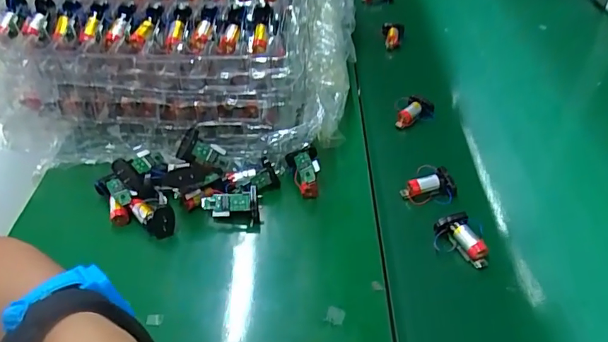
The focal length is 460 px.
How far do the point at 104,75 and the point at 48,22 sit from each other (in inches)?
3.82

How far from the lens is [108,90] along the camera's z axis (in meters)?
0.436

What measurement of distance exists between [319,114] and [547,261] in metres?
0.736

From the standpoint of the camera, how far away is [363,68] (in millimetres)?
647

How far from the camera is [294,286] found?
38.7cm

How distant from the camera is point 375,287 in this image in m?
0.381

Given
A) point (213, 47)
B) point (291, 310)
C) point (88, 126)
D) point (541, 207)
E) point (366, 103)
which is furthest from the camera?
point (541, 207)

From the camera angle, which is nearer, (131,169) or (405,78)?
(131,169)

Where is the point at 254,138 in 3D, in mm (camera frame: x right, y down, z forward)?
(-50, -33, 465)

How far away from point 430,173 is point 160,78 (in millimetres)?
280

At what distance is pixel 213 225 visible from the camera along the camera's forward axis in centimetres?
43.9

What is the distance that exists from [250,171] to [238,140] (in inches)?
1.45

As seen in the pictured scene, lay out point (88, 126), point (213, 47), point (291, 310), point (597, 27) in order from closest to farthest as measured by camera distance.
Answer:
1. point (291, 310)
2. point (213, 47)
3. point (88, 126)
4. point (597, 27)

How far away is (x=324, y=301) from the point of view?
14.65 inches

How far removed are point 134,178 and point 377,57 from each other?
0.396m

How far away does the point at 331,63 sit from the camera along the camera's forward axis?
546 mm

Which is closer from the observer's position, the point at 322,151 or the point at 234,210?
the point at 234,210

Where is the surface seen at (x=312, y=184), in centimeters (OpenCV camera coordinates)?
(0.9, 1.3, 44.5)

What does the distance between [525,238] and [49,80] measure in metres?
0.881

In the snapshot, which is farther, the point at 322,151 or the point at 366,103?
the point at 366,103

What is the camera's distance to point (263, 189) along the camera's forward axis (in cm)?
45.8

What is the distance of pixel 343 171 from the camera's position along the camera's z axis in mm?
491

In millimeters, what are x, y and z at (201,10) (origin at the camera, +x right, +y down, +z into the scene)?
(-107, -167, 474)
